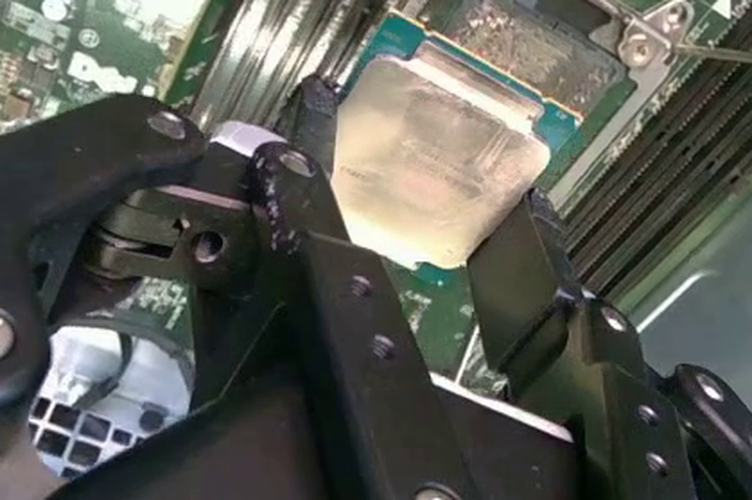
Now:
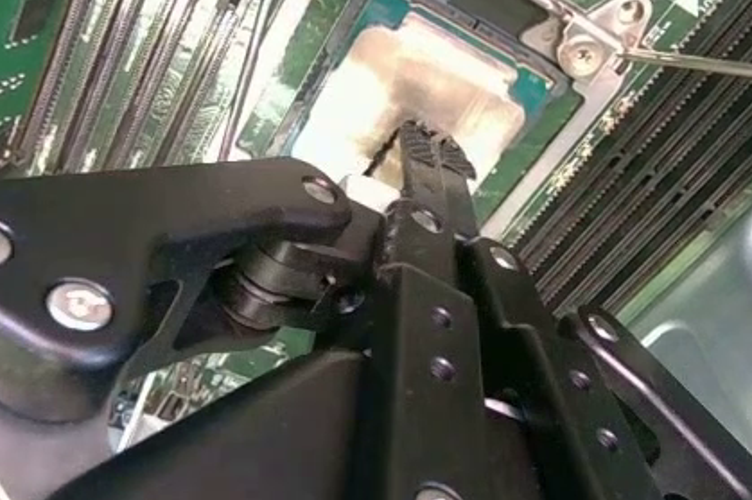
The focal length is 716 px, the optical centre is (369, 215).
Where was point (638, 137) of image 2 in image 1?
[680, 116]
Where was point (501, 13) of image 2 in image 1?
[575, 16]
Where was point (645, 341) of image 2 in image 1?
[681, 287]
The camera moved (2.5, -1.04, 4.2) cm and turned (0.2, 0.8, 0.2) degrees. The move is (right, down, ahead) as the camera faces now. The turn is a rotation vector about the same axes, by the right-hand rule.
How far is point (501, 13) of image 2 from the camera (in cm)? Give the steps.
In image 1: (575, 16)
Lens distortion: small
Without the rotation = (575, 16) rotated by (-0.2, -0.8, -0.2) degrees = (563, 19)
Disparity in x = 563 - 501 = 62 px
Pixels from centre = 563 - 369 = 194 px
Depth = (focal length * move right - pixels from centre * move ahead) / disparity = (716 * 2.5 - 194 * 4.2) / 62 = (1790 - 814.8) / 62 = 975.2 / 62 = 15.7 cm
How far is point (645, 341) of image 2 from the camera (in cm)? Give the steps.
In image 1: (681, 287)
Lens distortion: small
Without the rotation = (681, 287) rotated by (-0.2, -0.8, -0.2) degrees = (670, 288)
Disparity in y = 288 - 341 = -53 px
Pixels from centre = 288 - 215 = 73 px
Depth = (focal length * move down - pixels from centre * move ahead) / disparity = (716 * (-1.04) - 73 * 4.2) / (-53) = (-744.64 - 306.6) / (-53) = -1051.24 / (-53) = 19.8 cm
